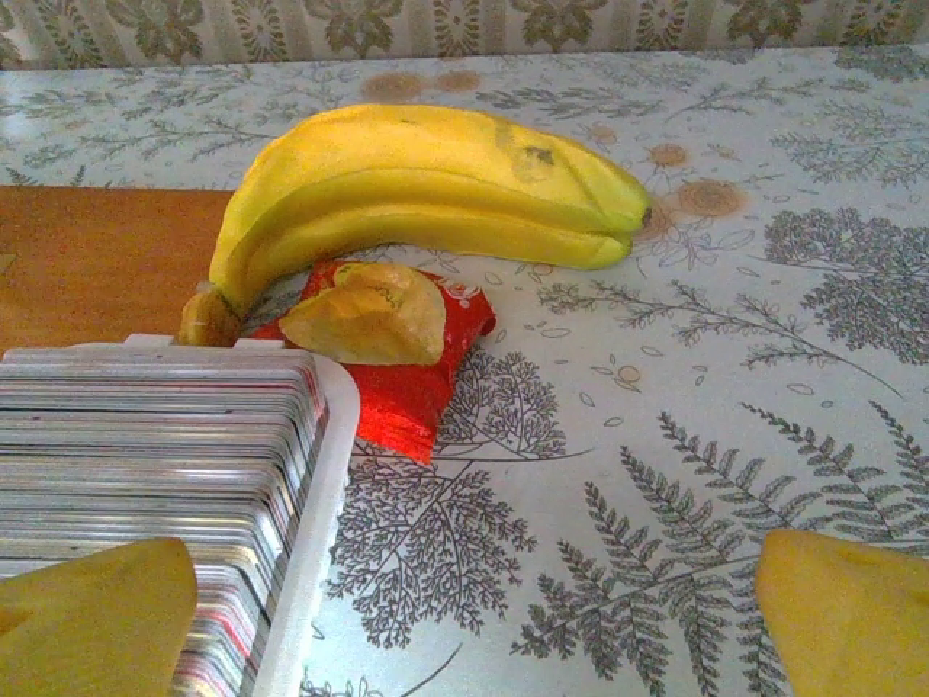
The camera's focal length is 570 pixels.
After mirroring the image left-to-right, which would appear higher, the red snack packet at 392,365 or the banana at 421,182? the banana
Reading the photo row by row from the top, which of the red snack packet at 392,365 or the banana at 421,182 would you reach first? the banana
